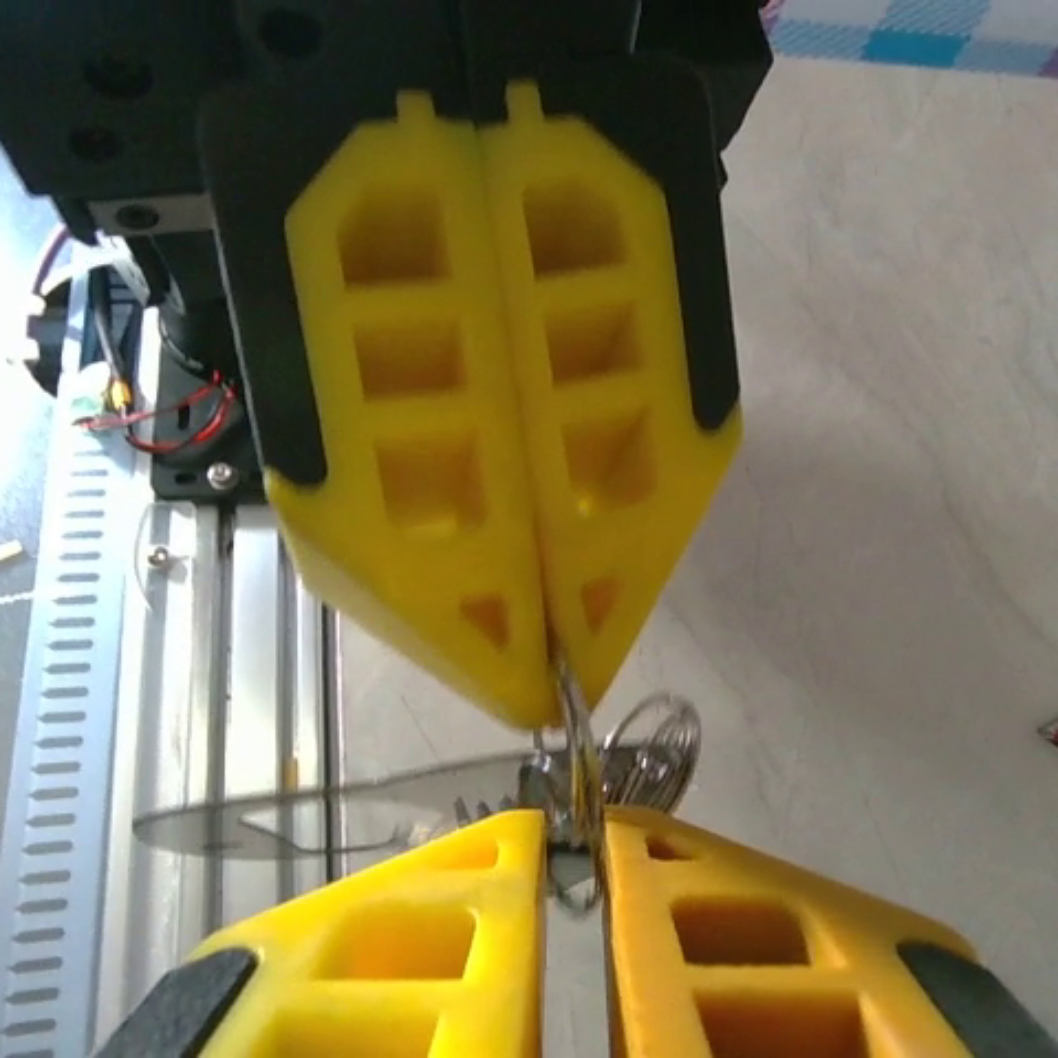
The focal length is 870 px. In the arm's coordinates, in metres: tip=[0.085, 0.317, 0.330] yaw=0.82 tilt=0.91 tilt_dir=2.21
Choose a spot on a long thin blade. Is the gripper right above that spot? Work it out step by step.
Long thin blade: pixel (305, 807)
Where the gripper would land: (411, 917)
Error right in the picture ~ -0.049 m
Error up in the picture ~ 0.045 m
Picture right, in the arm's axes = (cos(yaw), sin(yaw)) = (cos(0.82), sin(0.82)) = (0.682, 0.731)
Picture up, in the arm's axes = (-sin(yaw), cos(yaw)) = (-0.731, 0.682)
Move = error right * picture right + error up * picture up = -0.049 * (0.682, 0.731) + 0.045 * (-0.731, 0.682) = (-0.066, -0.005) m
New position = tip + move = (0.085, 0.317) + (-0.066, -0.005) = (0.019, 0.312) m
Length of the move = sqrt((-0.066)**2 + (-0.005)**2) = 0.066 m
Lined up (within 0.02 m)? 0.066 >= 0.02, so no
